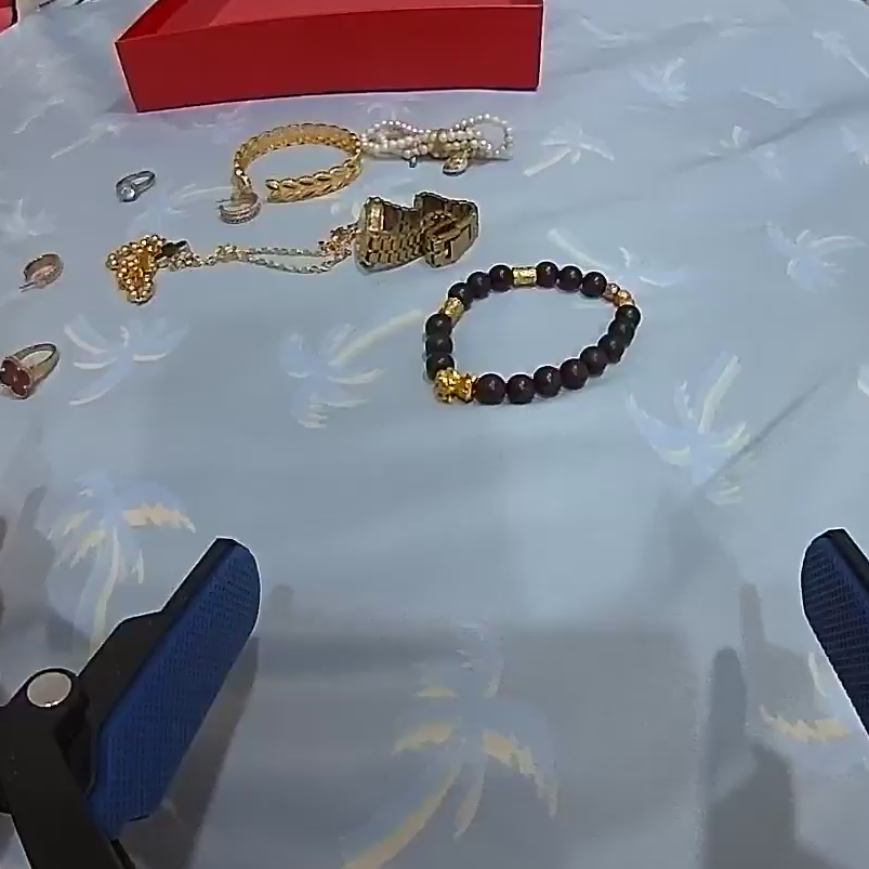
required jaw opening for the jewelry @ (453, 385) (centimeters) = 6
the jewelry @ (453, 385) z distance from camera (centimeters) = 18
